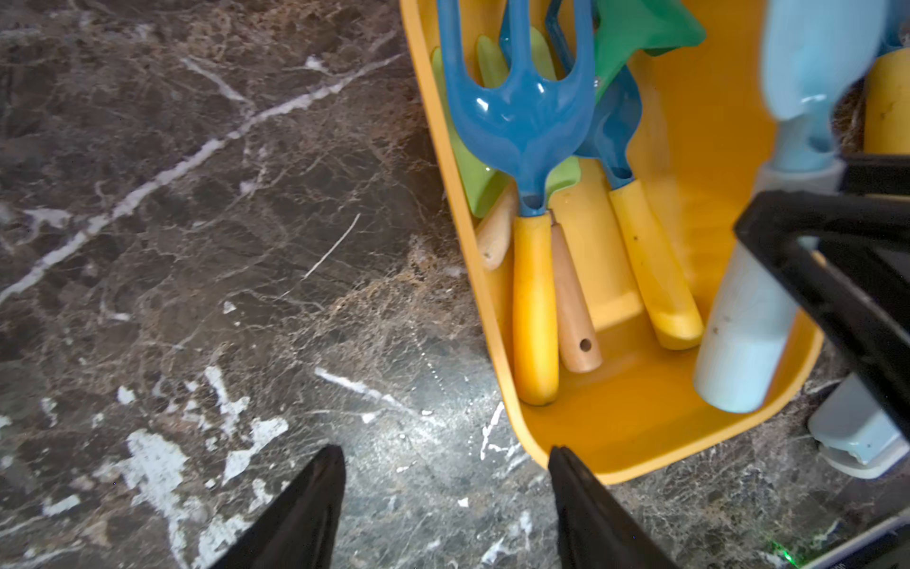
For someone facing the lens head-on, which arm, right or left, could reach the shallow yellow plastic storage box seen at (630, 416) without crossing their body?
left

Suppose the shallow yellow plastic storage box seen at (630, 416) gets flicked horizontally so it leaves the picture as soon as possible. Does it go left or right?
right

